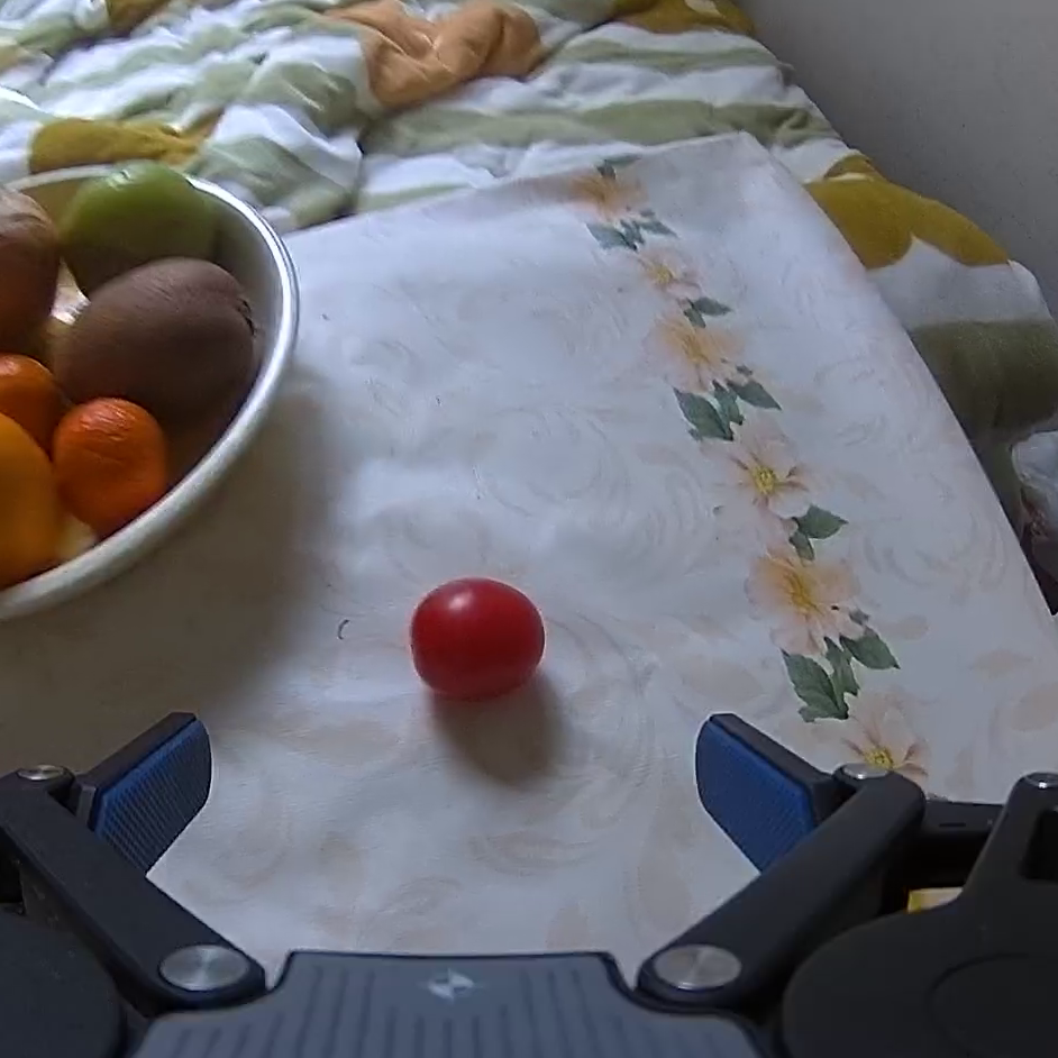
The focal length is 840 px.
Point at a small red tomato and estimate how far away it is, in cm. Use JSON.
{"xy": [476, 634], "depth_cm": 19.6}
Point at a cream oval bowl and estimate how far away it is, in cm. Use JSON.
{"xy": [252, 254], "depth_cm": 25.7}
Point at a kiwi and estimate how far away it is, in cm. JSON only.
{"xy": [164, 340], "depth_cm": 22.3}
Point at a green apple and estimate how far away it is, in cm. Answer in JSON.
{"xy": [139, 213], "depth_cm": 24.4}
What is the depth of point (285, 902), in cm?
17.9
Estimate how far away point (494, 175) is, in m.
0.665
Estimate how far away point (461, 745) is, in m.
0.203
